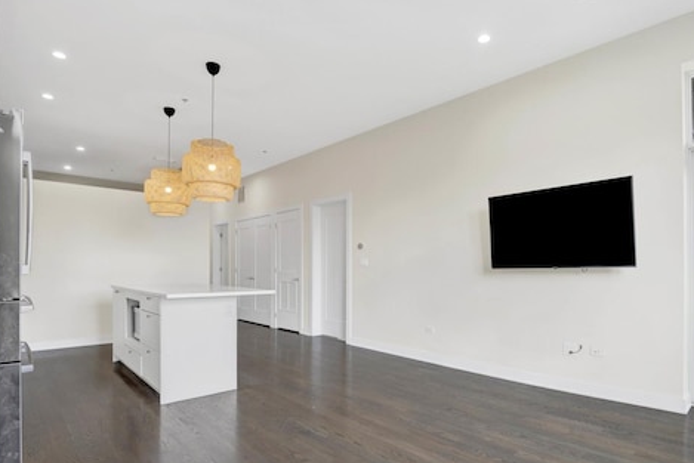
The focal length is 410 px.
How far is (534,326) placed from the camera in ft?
12.4

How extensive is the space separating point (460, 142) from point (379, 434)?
10.6 feet

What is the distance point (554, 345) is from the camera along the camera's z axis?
362 centimetres

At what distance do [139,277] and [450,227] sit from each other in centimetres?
496

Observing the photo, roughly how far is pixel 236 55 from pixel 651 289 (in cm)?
411

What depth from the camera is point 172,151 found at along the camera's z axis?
7121 mm

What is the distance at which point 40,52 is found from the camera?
13.2 ft

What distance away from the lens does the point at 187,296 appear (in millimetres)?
3474

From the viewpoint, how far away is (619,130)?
11.0 feet

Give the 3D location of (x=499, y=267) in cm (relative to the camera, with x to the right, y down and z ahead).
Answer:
(157, 37, 404)

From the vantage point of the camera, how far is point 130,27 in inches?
140

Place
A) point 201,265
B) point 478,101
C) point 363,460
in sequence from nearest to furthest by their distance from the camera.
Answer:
point 363,460 < point 478,101 < point 201,265

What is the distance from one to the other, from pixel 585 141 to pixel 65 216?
6675mm

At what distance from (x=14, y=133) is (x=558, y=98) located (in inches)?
158

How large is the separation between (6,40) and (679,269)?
19.0 ft

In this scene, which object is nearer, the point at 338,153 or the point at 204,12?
the point at 204,12

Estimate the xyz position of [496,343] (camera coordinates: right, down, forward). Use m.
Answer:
(1.58, 1.18, 4.09)

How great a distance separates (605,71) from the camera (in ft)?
11.4

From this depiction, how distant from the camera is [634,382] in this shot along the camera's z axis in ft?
10.2

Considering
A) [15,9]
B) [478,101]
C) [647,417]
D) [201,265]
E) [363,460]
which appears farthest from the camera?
[201,265]

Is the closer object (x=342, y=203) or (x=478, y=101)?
(x=478, y=101)

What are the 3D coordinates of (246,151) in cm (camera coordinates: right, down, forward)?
(-161, -129, 705)
